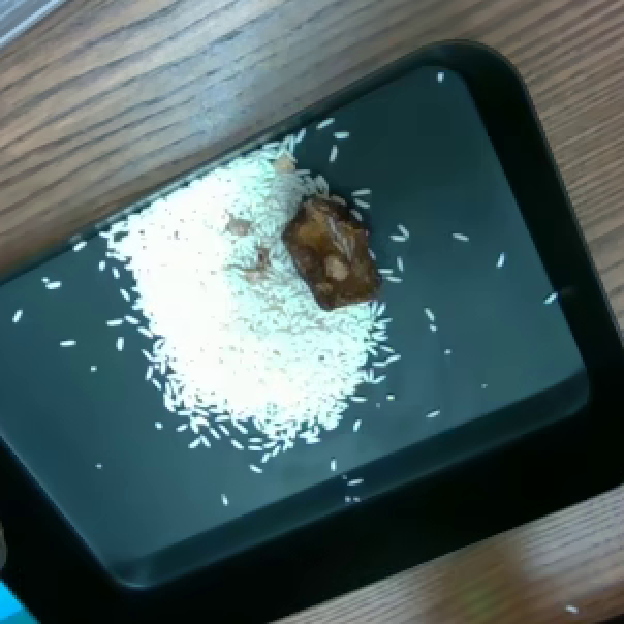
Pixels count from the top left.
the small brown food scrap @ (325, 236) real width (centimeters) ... 2.9
